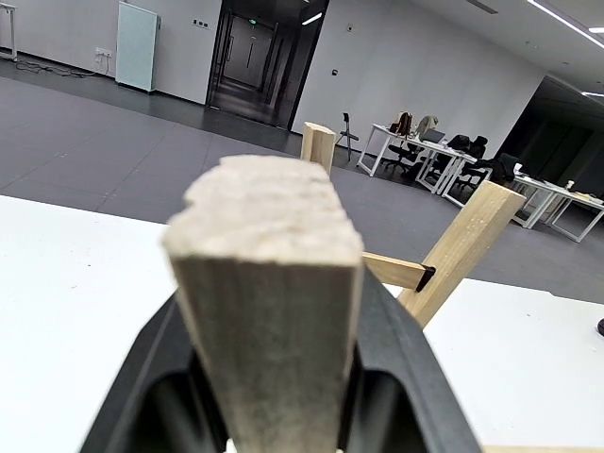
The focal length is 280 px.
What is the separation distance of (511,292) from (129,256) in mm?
744

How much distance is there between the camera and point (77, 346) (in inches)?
9.93

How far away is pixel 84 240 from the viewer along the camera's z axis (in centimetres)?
37.0

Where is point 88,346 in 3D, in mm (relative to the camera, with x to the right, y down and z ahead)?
(-187, 98, 255)

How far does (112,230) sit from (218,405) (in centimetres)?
42.1

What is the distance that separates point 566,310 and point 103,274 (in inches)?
35.37

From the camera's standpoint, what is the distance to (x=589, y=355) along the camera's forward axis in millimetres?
507

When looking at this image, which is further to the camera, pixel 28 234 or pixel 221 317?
pixel 28 234

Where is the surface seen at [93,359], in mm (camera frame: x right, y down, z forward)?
(-177, 106, 248)

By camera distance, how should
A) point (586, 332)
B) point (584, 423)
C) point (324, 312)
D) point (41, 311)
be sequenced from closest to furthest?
point (324, 312), point (41, 311), point (584, 423), point (586, 332)

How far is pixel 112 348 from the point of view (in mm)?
260

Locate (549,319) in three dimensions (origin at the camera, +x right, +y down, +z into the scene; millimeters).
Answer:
(507, 166, 576)

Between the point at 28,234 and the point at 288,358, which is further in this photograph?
the point at 28,234

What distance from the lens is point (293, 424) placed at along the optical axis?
0.214 ft

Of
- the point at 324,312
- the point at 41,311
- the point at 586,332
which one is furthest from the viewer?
the point at 586,332

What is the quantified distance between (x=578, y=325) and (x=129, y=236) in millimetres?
871

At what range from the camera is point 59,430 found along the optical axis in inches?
7.77

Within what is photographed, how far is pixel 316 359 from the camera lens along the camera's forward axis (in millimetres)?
55

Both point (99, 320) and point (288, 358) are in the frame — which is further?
point (99, 320)

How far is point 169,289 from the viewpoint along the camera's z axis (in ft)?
1.120

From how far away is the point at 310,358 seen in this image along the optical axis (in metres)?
0.055

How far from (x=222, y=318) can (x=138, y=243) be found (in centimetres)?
40.4

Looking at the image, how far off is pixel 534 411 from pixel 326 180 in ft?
1.527
